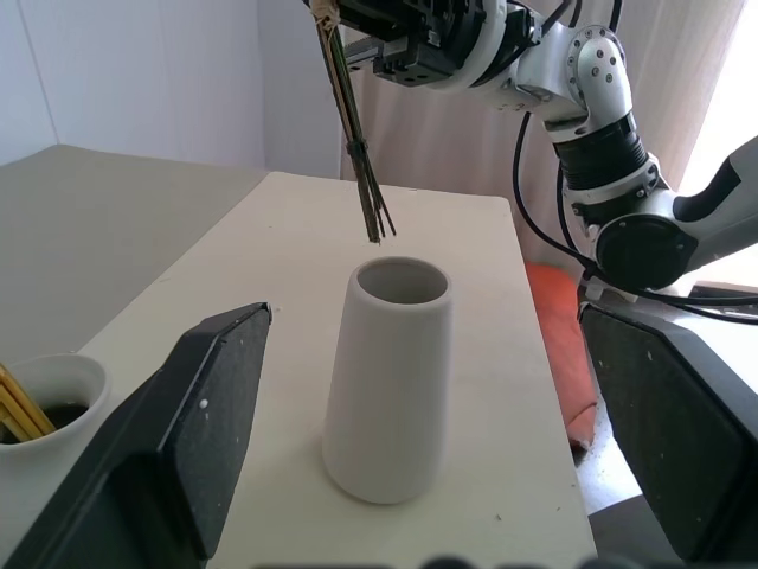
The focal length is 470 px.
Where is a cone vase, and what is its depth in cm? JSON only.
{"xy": [389, 378], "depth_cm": 24.5}
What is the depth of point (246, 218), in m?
0.635
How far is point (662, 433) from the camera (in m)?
0.074
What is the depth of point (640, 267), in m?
0.353
